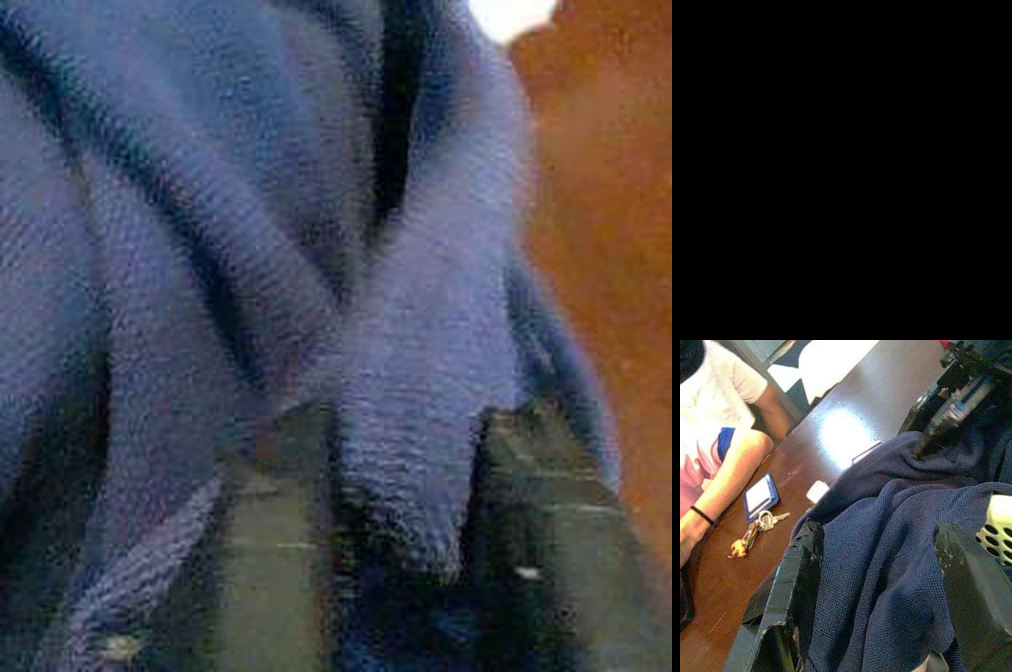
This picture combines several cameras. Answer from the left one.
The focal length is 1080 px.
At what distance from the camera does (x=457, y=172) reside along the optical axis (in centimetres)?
11.1

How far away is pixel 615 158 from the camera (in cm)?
30.0

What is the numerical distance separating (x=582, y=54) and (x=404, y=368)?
10.72 inches

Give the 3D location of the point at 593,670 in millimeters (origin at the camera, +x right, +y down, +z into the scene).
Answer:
(15, 19, 62)

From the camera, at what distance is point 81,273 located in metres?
0.105

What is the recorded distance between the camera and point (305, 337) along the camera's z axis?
10.5cm

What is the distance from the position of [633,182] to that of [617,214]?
1.6 cm

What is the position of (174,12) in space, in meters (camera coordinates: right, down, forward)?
(-0.018, -0.036, 0.118)

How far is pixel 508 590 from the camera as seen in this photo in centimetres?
7.4

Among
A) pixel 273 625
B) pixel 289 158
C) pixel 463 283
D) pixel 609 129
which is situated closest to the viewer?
pixel 273 625

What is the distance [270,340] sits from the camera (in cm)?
10.5

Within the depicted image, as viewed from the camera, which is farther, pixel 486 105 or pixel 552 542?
pixel 486 105

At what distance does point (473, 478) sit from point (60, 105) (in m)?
0.060

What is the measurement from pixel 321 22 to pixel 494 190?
0.040 m

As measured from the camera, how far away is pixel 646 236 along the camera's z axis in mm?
280

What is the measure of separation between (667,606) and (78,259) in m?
0.065

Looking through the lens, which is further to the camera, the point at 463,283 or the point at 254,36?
the point at 254,36

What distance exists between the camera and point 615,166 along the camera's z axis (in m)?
0.298

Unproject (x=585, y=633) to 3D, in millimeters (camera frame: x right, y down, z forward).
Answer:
(15, 17, 64)

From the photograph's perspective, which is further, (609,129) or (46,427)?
(609,129)

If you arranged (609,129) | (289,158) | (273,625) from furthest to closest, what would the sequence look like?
1. (609,129)
2. (289,158)
3. (273,625)

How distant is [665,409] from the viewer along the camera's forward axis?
9.45 inches
